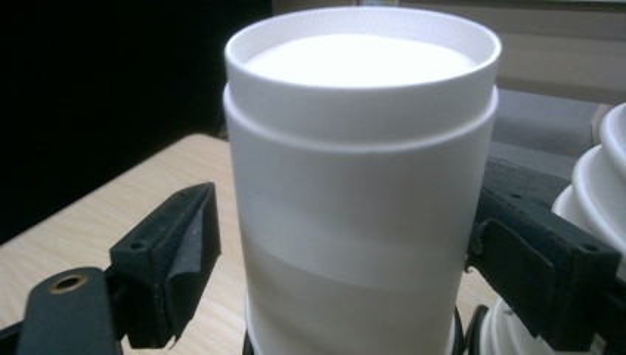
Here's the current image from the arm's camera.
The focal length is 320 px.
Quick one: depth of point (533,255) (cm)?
7.0 cm

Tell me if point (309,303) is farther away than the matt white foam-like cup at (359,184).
yep

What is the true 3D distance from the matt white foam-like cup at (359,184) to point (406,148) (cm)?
1.2 cm

